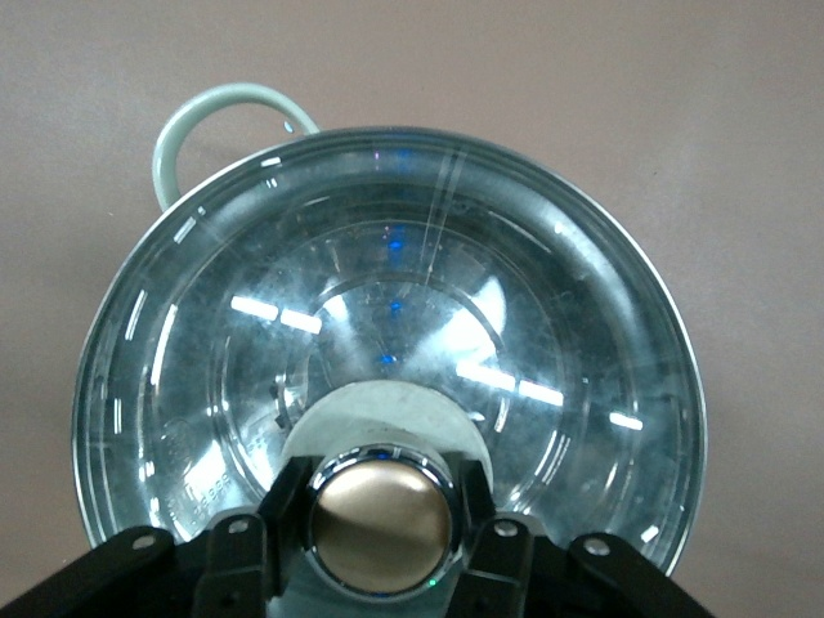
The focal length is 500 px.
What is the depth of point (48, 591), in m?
0.091
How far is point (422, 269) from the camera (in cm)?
19.8
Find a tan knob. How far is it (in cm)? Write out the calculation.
Pixel: (381, 536)
Edges: (329, 481), (432, 572)
Size in pixels = sqrt((432 - 329)^2 + (572 - 481)^2) = 137 px
Real size: about 3.6 cm
Distance from the camera = focal length * real size / size in pixels = 500 * 3.6 / 137 = 13.1 cm
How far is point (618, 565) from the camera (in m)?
0.102
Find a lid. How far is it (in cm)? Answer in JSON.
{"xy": [386, 295], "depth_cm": 20.1}
